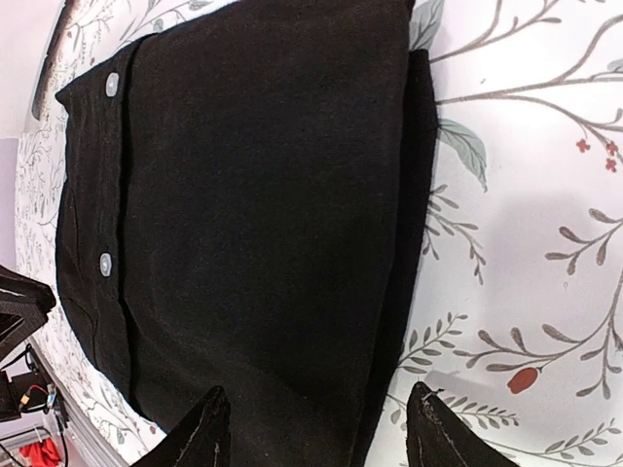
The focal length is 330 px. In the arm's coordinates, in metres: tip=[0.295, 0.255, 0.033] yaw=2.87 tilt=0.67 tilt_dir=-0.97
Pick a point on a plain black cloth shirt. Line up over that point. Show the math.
Plain black cloth shirt: pixel (245, 187)
Spot straight below the gripper: (336, 385)
Offset right in the picture: about -0.025 m
Offset up in the picture: about 0.067 m
Picture right, in the arm's axes = (cos(yaw), sin(yaw)) = (cos(2.87), sin(2.87)) = (-0.963, 0.268)
Picture up, in the arm's axes = (-sin(yaw), cos(yaw)) = (-0.268, -0.963)
Move = offset right * picture right + offset up * picture up = -0.025 * (-0.963, 0.268) + 0.067 * (-0.268, -0.963) = (0.006, -0.071) m
New position = tip + move = (0.295, 0.255) + (0.006, -0.071) = (0.301, 0.184) m
Length of the move = sqrt(0.006^2 + (-0.071)^2) = 0.071 m
Lined up already (within 0.02 m)? 0.071 >= 0.02, so no
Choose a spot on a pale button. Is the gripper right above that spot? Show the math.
Pale button: pixel (113, 78)
Spot straight below the gripper: (336, 385)
Offset right in the picture: about -0.101 m
Offset up in the picture: about 0.128 m
Picture right, in the arm's axes = (cos(yaw), sin(yaw)) = (cos(2.87), sin(2.87)) = (-0.963, 0.268)
Picture up, in the arm's axes = (-sin(yaw), cos(yaw)) = (-0.268, -0.963)
Move = offset right * picture right + offset up * picture up = -0.101 * (-0.963, 0.268) + 0.128 * (-0.268, -0.963) = (0.063, -0.150) m
New position = tip + move = (0.295, 0.255) + (0.063, -0.150) = (0.358, 0.105) m
Length of the move = sqrt(0.063^2 + (-0.150)^2) = 0.163 m
Lined up (within 0.02 m)? 0.163 >= 0.02, so no
